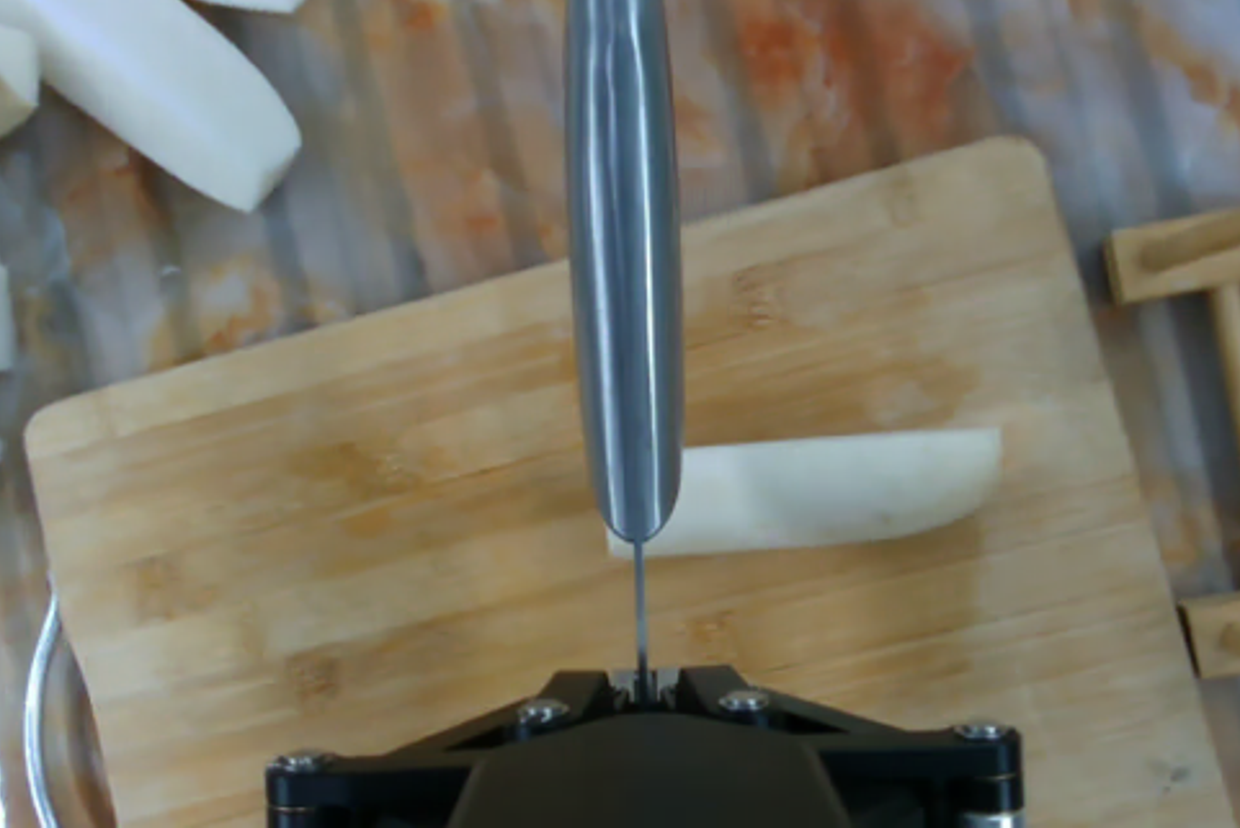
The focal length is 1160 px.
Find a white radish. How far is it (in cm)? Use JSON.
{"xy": [813, 491], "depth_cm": 33.5}
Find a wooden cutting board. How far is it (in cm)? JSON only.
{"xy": [336, 542], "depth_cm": 37.2}
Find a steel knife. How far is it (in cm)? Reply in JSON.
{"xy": [622, 236], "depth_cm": 16.0}
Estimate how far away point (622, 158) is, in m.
0.158
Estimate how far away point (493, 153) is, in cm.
38.9
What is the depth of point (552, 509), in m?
0.364
